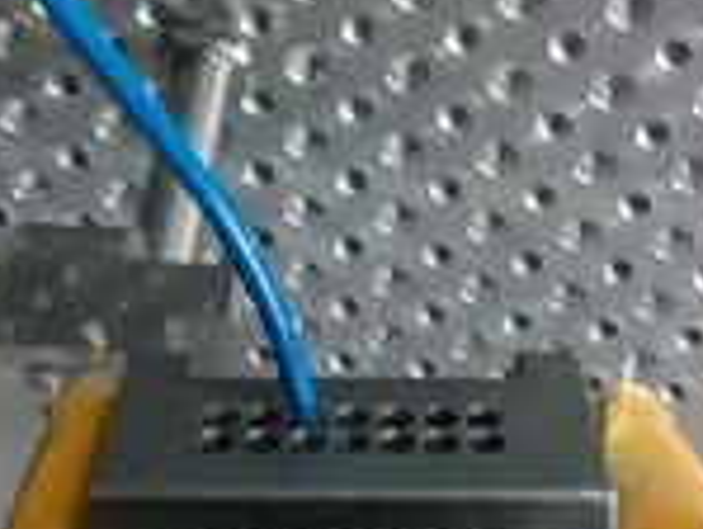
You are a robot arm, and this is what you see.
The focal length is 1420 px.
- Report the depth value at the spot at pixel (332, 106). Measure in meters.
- Roughly 0.289 meters from the viewpoint.
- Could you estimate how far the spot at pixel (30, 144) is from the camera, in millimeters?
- Maybe 302 millimeters.
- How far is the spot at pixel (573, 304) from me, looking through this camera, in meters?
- Roughly 0.328 meters.
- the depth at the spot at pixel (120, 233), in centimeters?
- The camera is 32.1 centimeters from the spot at pixel (120, 233).
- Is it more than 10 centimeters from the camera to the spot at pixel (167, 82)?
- Yes.
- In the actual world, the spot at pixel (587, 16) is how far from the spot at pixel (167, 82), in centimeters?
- Best guess: 8.3 centimeters.
